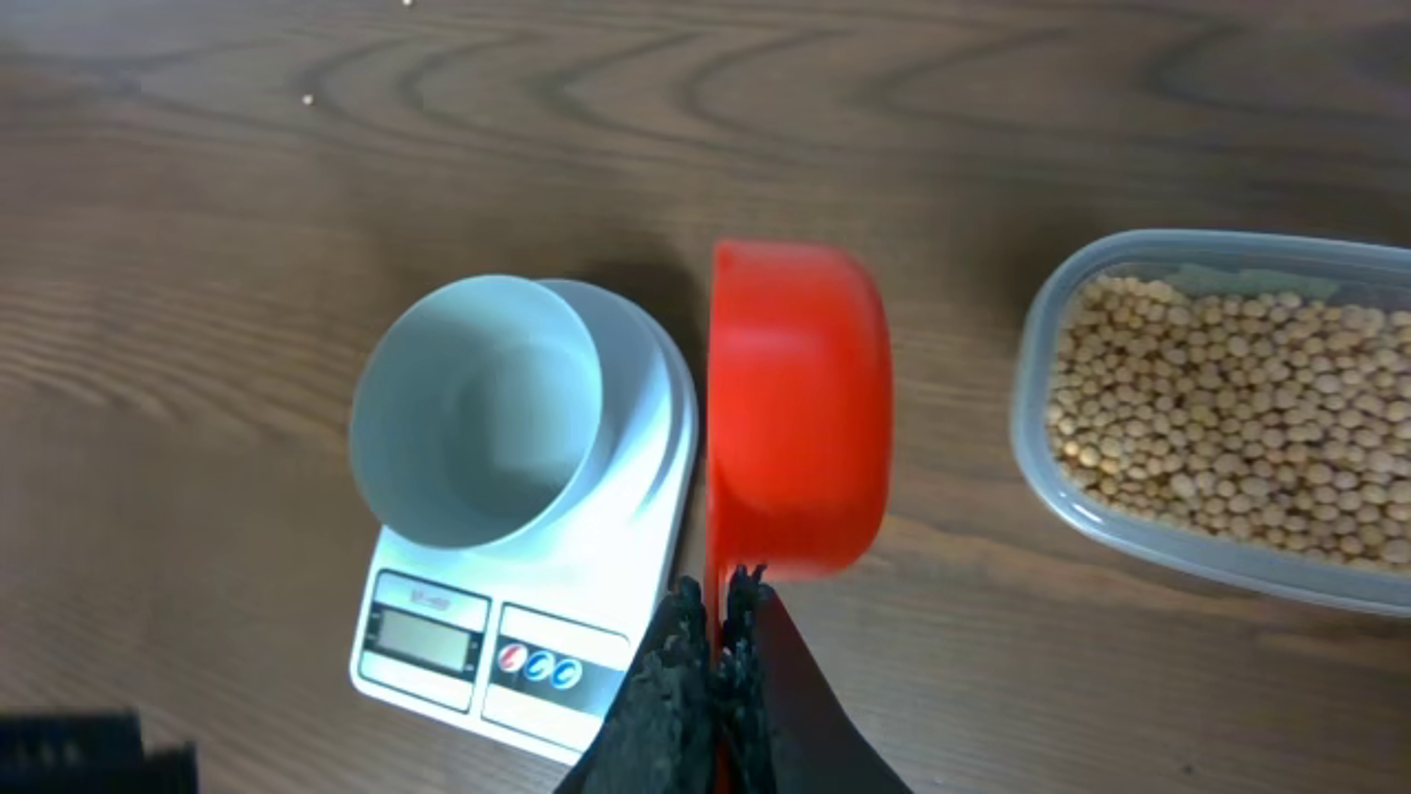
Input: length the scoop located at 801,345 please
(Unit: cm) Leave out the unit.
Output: 5.3
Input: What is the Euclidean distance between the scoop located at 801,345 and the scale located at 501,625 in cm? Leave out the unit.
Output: 28.3
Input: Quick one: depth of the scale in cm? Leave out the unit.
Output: 33.9
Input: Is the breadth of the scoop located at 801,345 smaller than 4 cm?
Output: Yep.
